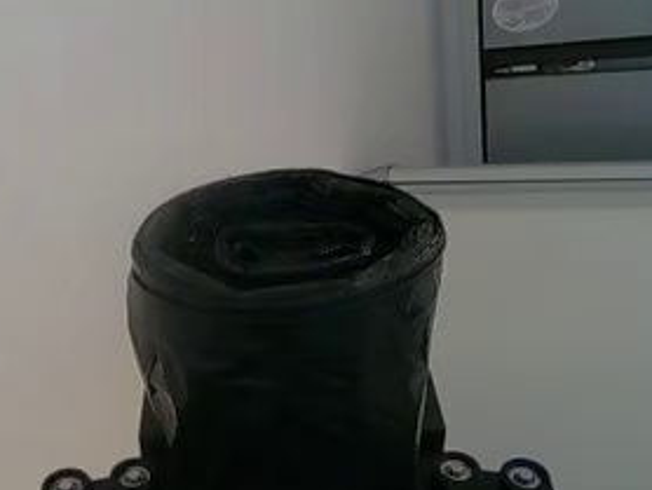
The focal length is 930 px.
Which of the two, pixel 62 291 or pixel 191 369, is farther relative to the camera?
pixel 62 291

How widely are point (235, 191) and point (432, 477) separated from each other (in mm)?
57

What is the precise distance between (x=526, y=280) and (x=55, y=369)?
458mm

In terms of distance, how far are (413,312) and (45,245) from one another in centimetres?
36.1

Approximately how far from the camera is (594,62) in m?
1.092

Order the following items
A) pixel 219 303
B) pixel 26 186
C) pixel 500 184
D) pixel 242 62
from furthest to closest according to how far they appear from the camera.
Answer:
pixel 500 184 → pixel 242 62 → pixel 26 186 → pixel 219 303

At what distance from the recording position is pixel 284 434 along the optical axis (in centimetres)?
13.5

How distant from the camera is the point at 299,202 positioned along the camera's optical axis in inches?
5.85

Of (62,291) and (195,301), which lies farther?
(62,291)

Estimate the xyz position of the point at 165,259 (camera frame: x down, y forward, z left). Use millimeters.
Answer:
(2, 134, 24)

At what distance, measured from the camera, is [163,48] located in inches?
21.32

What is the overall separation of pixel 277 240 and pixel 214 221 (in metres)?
0.010

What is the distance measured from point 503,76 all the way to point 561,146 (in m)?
0.109

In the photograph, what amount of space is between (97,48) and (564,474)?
22.15 inches

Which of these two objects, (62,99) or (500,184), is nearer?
(62,99)

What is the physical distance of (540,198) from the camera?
0.799m

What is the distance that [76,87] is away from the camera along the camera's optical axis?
470 millimetres

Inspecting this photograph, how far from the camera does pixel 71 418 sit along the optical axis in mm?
496

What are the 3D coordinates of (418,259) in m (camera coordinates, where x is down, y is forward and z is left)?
(0.002, 0.134, -0.013)

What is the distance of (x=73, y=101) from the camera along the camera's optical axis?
0.469 m

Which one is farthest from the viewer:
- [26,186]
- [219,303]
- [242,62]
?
[242,62]

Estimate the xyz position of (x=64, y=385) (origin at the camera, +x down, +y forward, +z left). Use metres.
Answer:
(0.076, 0.487, 0.141)

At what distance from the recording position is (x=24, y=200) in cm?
44.3
